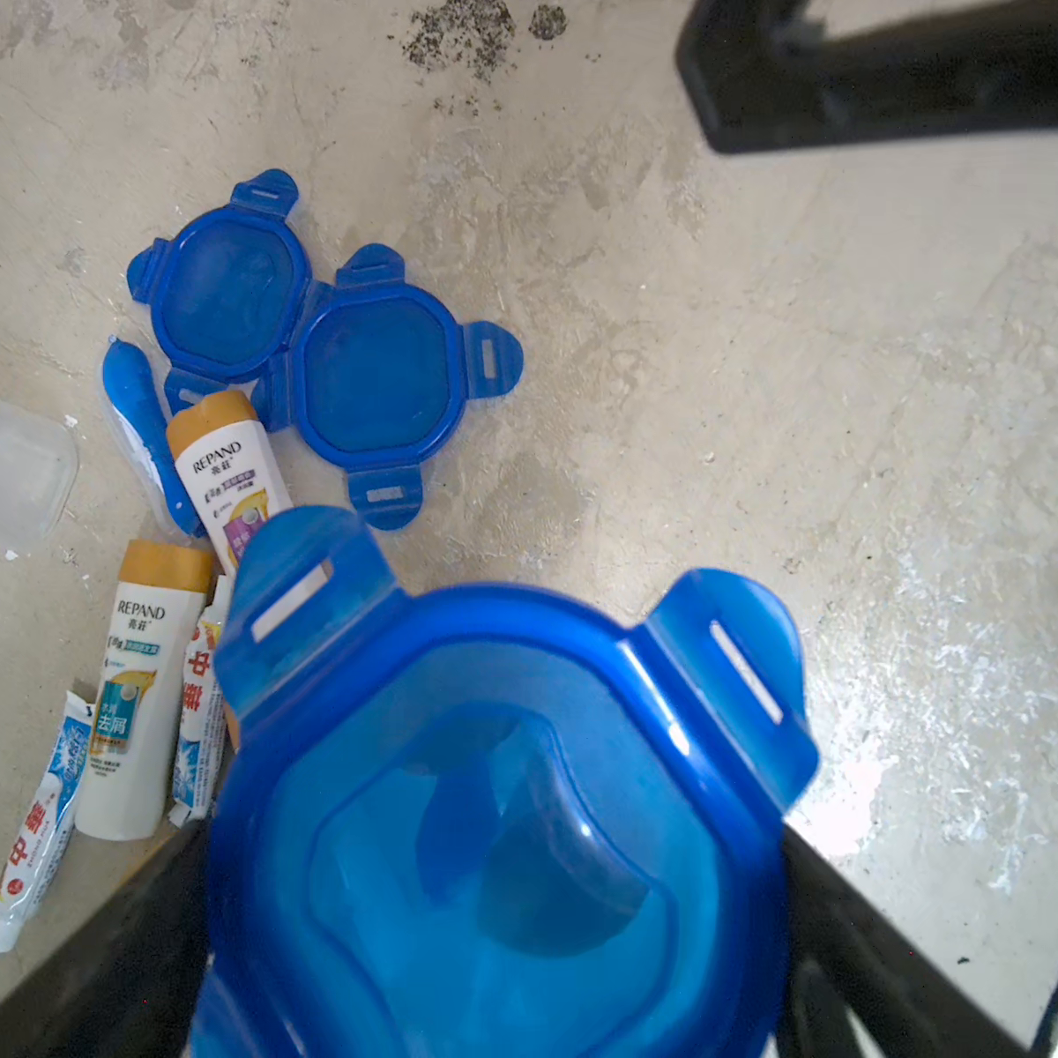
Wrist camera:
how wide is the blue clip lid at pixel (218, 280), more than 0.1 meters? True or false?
false
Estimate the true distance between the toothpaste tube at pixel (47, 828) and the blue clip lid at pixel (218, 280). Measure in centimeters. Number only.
25.2
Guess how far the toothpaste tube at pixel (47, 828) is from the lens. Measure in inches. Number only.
10.5
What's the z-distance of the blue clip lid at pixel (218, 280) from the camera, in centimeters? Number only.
29.8
